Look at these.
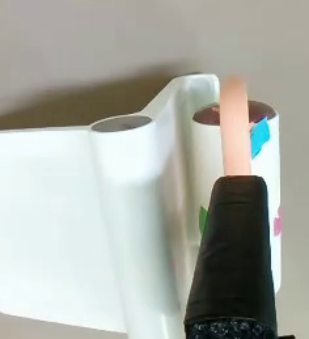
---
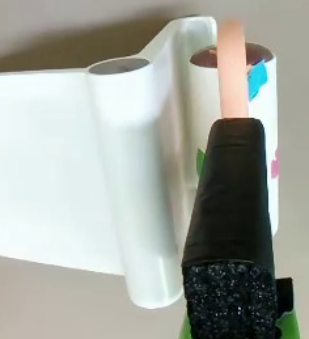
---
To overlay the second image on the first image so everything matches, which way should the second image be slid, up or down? down
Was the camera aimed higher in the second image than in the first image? no
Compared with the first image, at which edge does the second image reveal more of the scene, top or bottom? bottom
